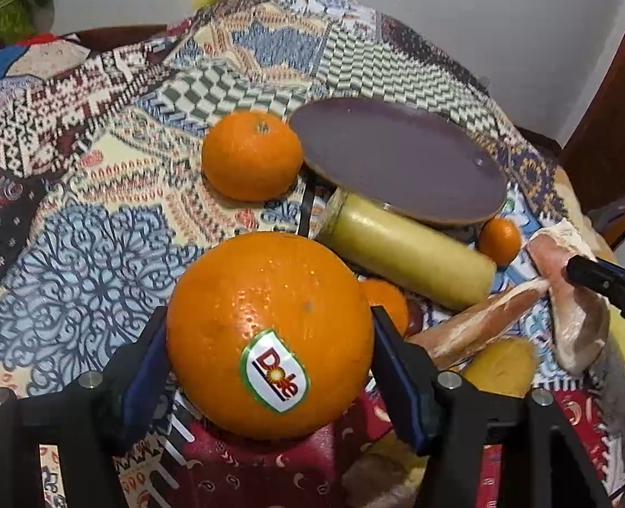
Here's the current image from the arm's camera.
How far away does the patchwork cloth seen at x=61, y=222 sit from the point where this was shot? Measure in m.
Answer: Roughly 0.143 metres from the viewpoint.
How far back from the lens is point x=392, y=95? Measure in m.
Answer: That's 0.382 metres.
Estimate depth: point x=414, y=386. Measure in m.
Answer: It's roughly 0.077 metres from the lens.
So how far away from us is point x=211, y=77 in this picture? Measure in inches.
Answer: 11.0 inches, roughly.
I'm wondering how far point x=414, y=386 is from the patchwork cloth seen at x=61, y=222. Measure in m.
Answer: Close to 0.176 metres.
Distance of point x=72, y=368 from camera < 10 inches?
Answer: yep
